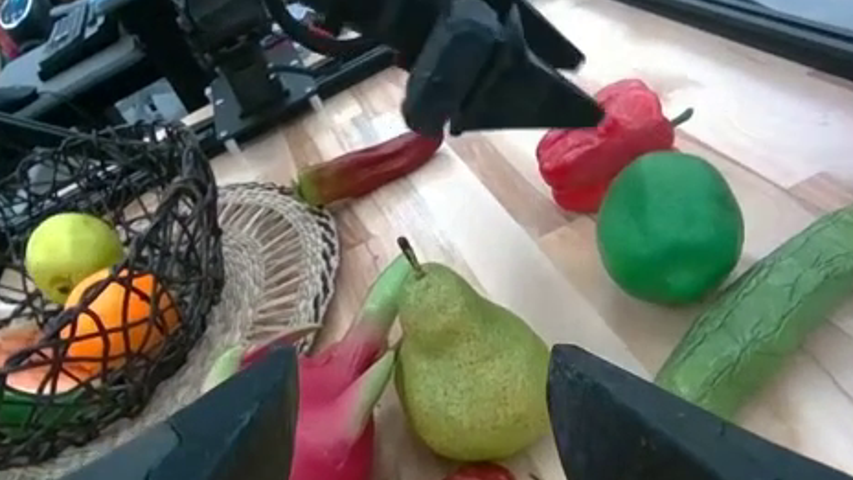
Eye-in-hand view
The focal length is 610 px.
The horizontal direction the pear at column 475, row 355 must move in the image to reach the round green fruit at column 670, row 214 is right.
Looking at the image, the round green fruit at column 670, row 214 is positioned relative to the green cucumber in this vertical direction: up.
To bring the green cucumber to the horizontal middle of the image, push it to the left.
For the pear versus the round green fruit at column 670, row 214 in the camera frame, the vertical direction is down.
